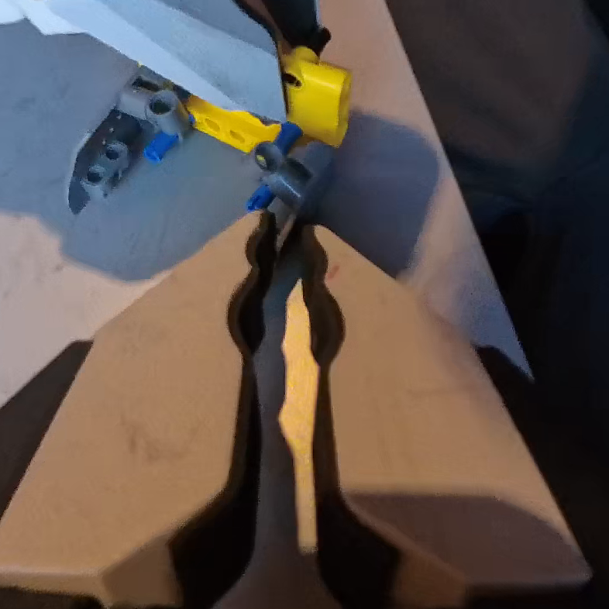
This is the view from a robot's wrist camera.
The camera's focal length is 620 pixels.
camera proximity pixel (x=442, y=479) vs pixel (x=22, y=193): pixel (x=442, y=479)
pixel (x=575, y=113) distance from lens: 28.4 cm
extra depth of pixel (x=116, y=250) over pixel (x=419, y=441): 8.2 cm
measured depth of pixel (x=330, y=324): 10.2 cm
spatial distance pixel (x=442, y=479) to pixel (x=19, y=196): 14.0 cm
camera depth of pixel (x=19, y=196): 16.6 cm
measured distance pixel (x=116, y=250) to pixel (x=575, y=113): 22.2 cm
